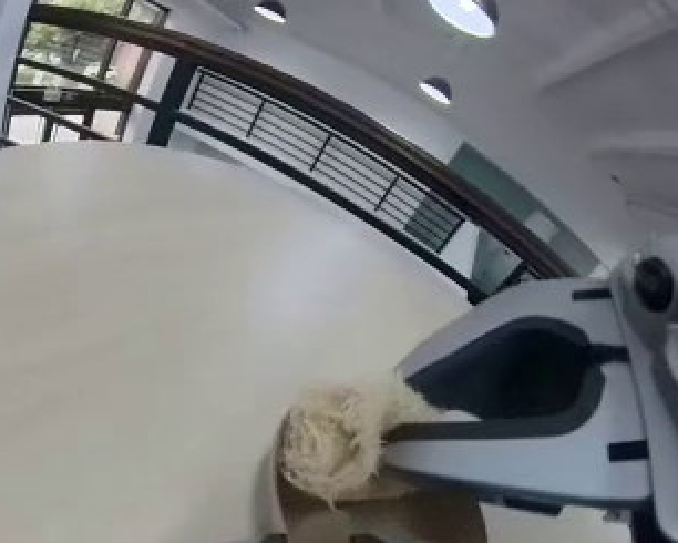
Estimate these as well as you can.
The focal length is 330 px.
What's the spatial distance between point <548, 249> and point <27, 244> (cm)?
=> approximately 112.8 cm
How far into the scene is point <227, 136>, counting from the camera (cm)?
=> approximately 102.9 cm
How far would I have to move to get from point <435, 455> to point <196, 340> in a straight line (cm)?
=> approximately 17.1 cm
What's the depth of point <196, 340> in this frame (cm)?
=> approximately 21.1 cm
What depth would a depth sensor at the camera report for point <27, 244> (cm)?
=> approximately 20.5 cm
